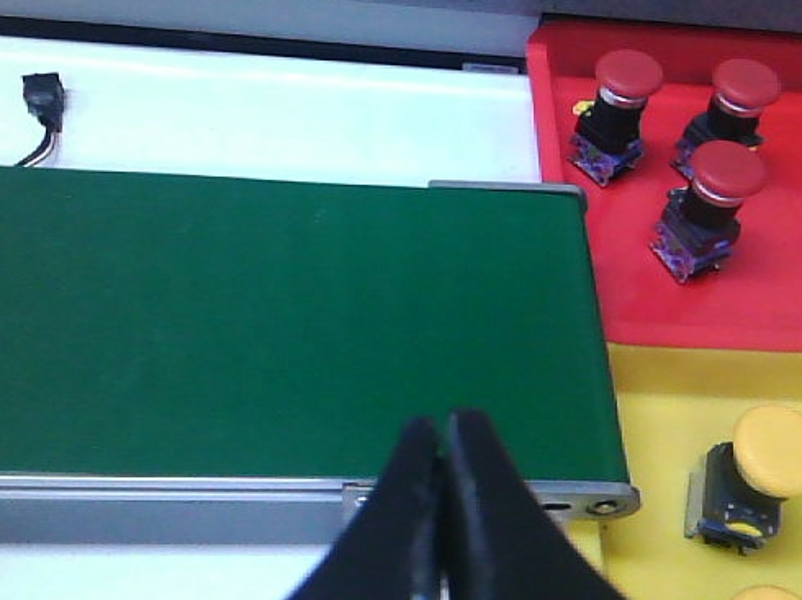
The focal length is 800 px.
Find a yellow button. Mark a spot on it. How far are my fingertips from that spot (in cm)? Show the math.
Where the fingertips would meet: at (460, 478), depth ≈ 11.7 cm
Yellow button: at (781, 448), depth ≈ 31.1 cm
Ahead = object depth − fingertip depth = 31.1 − 11.7 = 19.4 cm
Right of the fingertips ≈ 12.8 cm
Down from the fingertips ≈ 4.1 cm
Distance = √(ahead² + right² + down²) = √(19.4² + 12.8² + 4.1²) = 23.6 cm
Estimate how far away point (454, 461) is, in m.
0.096
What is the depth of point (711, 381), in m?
0.405
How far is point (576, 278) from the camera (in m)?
0.366
